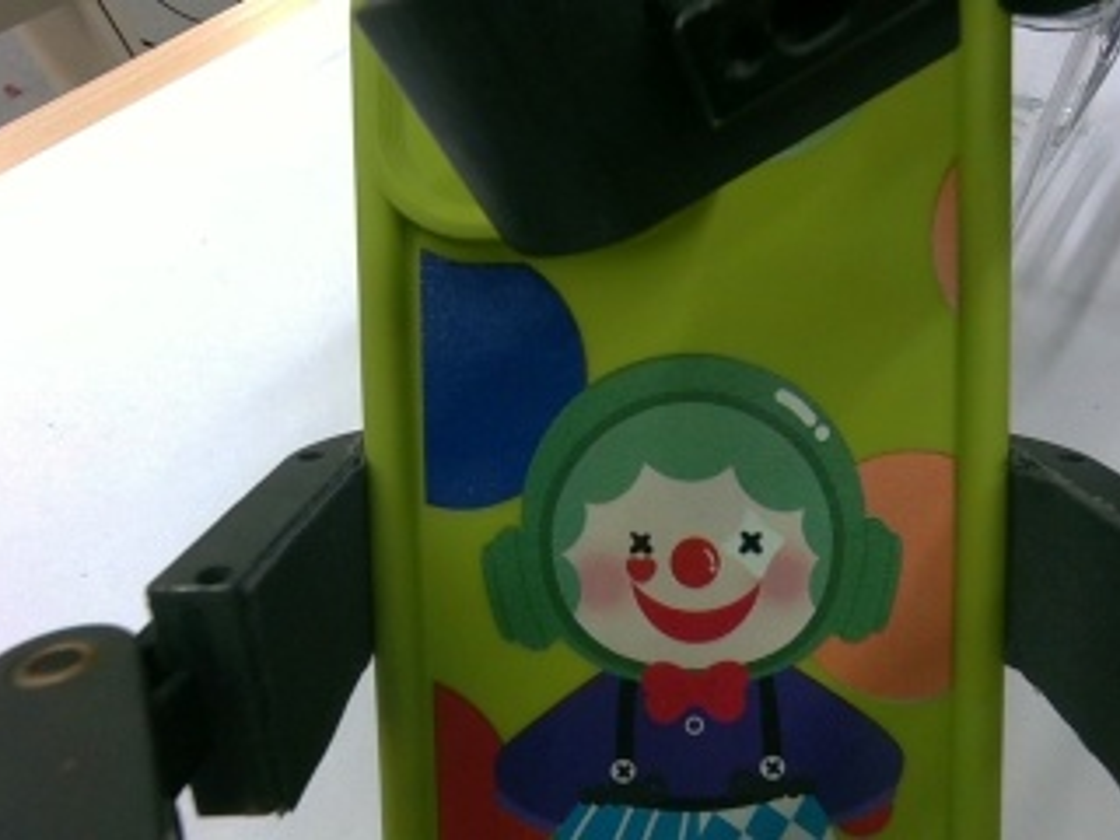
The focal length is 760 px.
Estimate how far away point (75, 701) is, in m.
0.049
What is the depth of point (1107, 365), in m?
0.205
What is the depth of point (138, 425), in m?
0.227
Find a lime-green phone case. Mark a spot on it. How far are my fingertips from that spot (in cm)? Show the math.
Where the fingertips would meet: pixel (681, 471), depth ≈ 11.4 cm
Lime-green phone case: pixel (698, 351), depth ≈ 8.1 cm
Forward = object depth - fingertip depth = 8.1 - 11.4 = -3.3 cm
Right of the fingertips ≈ -0.1 cm
Down from the fingertips ≈ -1.5 cm
Distance = sqrt(forward^2 + right^2 + down^2) = sqrt((-3.3)^2 + (-0.1)^2 + (-1.5)^2) = 3.6 cm
